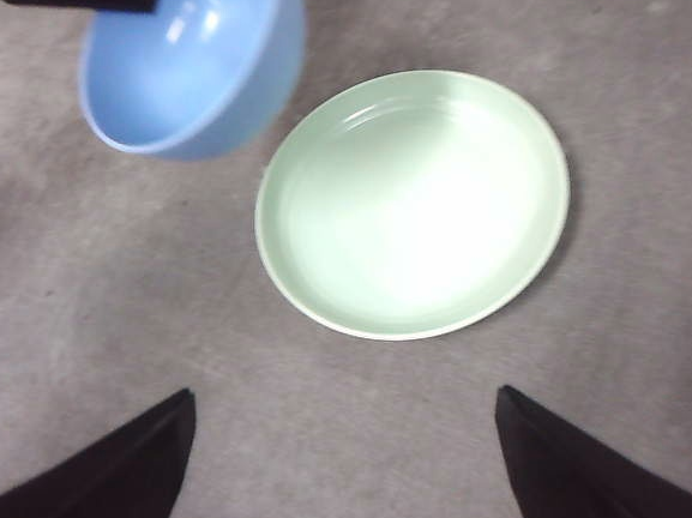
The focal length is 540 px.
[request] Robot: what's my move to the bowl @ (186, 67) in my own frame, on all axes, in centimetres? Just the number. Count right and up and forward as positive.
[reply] -9.9, +7.0, +25.6
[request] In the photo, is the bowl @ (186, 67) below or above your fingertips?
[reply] above
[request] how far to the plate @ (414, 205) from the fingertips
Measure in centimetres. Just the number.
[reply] 26.0
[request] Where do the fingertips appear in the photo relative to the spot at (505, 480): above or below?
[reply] above
